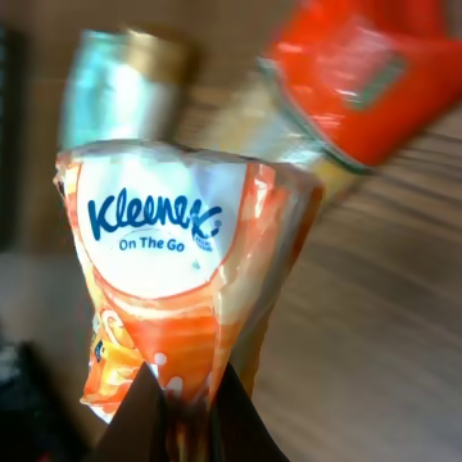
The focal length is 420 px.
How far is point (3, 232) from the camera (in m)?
0.611
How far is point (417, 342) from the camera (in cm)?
17.8
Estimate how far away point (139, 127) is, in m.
0.296
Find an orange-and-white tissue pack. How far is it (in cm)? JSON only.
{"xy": [191, 218], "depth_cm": 7.6}
